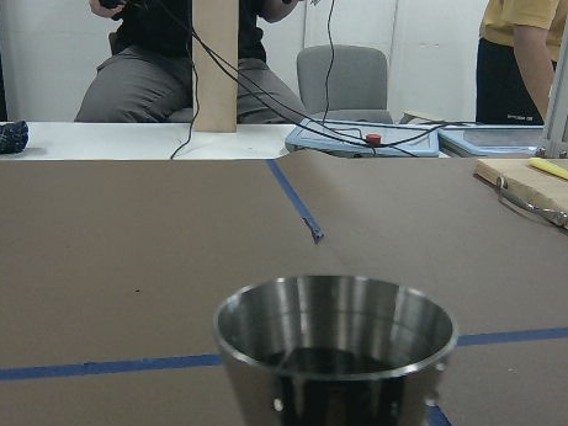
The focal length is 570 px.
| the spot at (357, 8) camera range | 255.5 cm. |
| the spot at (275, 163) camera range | 67.8 cm. |
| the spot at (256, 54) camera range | 167.2 cm. |
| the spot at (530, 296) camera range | 39.7 cm. |
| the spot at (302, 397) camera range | 10.2 cm. |
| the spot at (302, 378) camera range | 10.0 cm. |
